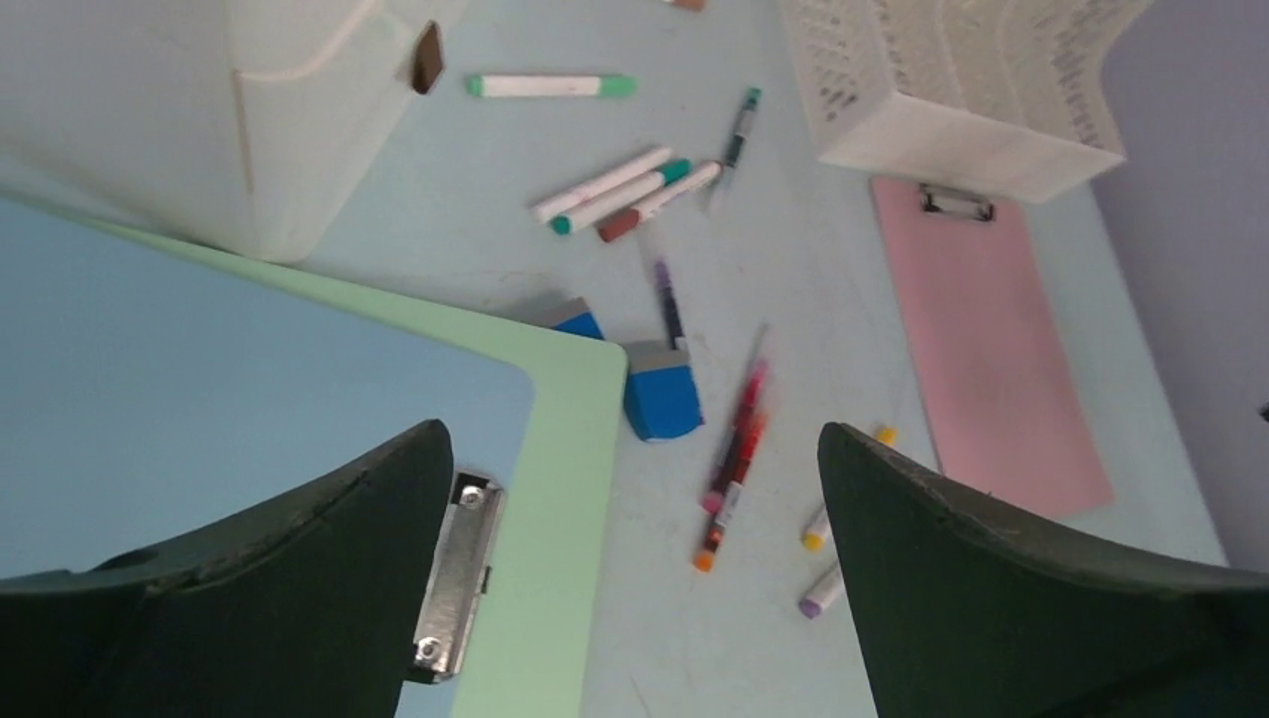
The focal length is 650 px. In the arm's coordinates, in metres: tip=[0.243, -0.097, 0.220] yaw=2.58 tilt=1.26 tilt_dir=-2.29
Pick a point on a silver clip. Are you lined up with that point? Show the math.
Silver clip: at (460, 576)
Where the gripper would land if lowered vertically: (450, 521)
Gap right in the picture ≈ 0.005 m
Gap up in the picture ≈ -0.028 m
Picture right, in the arm's axes = (cos(yaw), sin(yaw)) = (cos(2.58), sin(2.58)) = (-0.846, 0.533)
Picture up, in the arm's axes = (-sin(yaw), cos(yaw)) = (-0.533, -0.846)
Move = gap right × picture right + gap up × picture up = 0.005 × (-0.846, 0.533) + (-0.028) × (-0.533, -0.846) = (0.011, 0.026) m
Target = tip + move = (0.243, -0.097) + (0.011, 0.026) = (0.254, -0.071) m
Distance to move = √(0.011² + 0.026²) = 0.028 m
Lined up (within 0.02 m)? 0.028 ≥ 0.02, so no
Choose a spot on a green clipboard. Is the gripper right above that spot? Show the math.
Green clipboard: at (530, 639)
Where the gripper would land if lowered vertically: (450, 521)
Gap right in the picture ≈ 0.045 m
Gap up in the picture ≈ -0.058 m
Picture right, in the arm's axes = (cos(yaw), sin(yaw)) = (cos(2.58), sin(2.58)) = (-0.846, 0.533)
Picture up, in the arm's axes = (-sin(yaw), cos(yaw)) = (-0.533, -0.846)
Move = gap right × picture right + gap up × picture up = 0.045 × (-0.846, 0.533) + (-0.058) × (-0.533, -0.846) = (-0.007, 0.073) m
Target = tip + move = (0.243, -0.097) + (-0.007, 0.073) = (0.236, -0.024) m
Distance to move = √((-0.007)² + 0.073²) = 0.073 m
Lined up (within 0.02 m)? 0.073 ≥ 0.02, so no
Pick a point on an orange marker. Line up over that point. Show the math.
Orange marker: at (720, 522)
Where the gripper would land if lowered vertically: (450, 521)
Gap right in the picture ≈ 0.161 m
Gap up in the picture ≈ 0.005 m
Picture right, in the arm's axes = (cos(yaw), sin(yaw)) = (cos(2.58), sin(2.58)) = (-0.846, 0.533)
Picture up, in the arm's axes = (-sin(yaw), cos(yaw)) = (-0.533, -0.846)
Move = gap right × picture right + gap up × picture up = 0.161 × (-0.846, 0.533) + 0.005 × (-0.533, -0.846) = (-0.139, 0.082) m
Target = tip + move = (0.243, -0.097) + (-0.139, 0.082) = (0.104, -0.015) m
Distance to move = √((-0.139)² + 0.082²) = 0.161 m
Lined up to begin with (within 0.02 m)? 0.161 ≥ 0.02, so no
